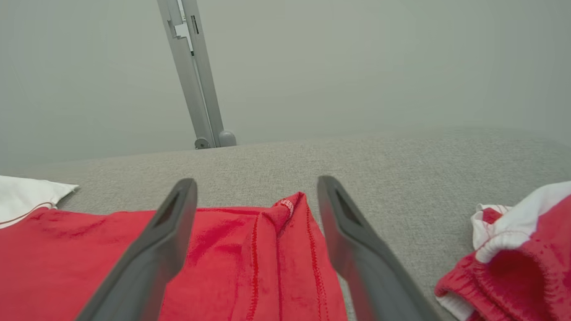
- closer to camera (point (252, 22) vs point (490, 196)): Point (490, 196)
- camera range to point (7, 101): 65.6 cm
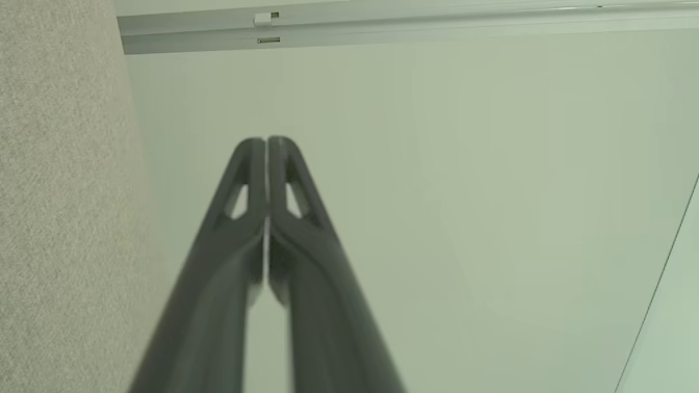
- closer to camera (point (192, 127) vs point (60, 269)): Point (60, 269)
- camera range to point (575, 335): 112.7 cm
